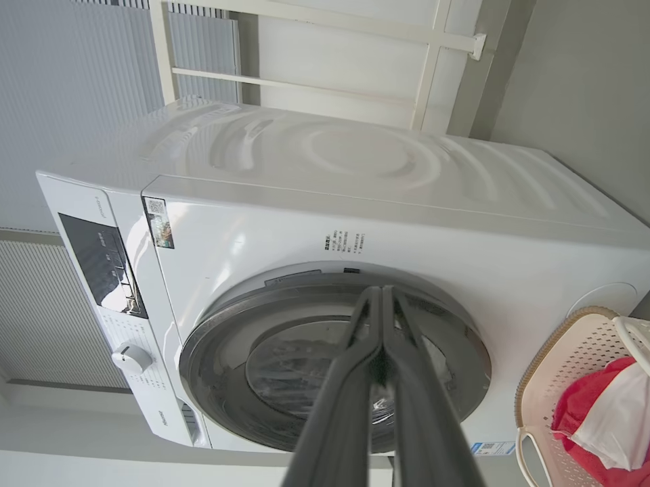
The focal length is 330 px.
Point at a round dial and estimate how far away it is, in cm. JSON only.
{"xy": [130, 357], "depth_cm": 50.7}
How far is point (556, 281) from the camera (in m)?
0.449
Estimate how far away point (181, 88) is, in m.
1.089
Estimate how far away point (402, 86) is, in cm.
116.2
